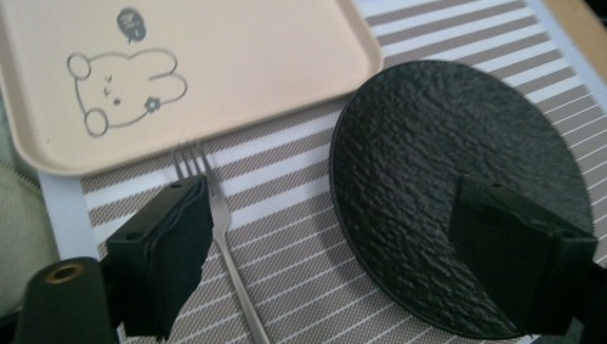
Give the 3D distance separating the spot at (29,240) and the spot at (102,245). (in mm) 91 mm
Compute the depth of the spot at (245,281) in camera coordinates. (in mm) 199 mm
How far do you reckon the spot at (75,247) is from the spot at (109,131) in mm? 78 mm
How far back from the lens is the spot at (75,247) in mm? 187 mm
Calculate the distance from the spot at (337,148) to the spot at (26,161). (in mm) 194 mm
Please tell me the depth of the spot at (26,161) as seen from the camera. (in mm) 187 mm
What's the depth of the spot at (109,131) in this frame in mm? 211 mm
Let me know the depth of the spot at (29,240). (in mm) 230 mm
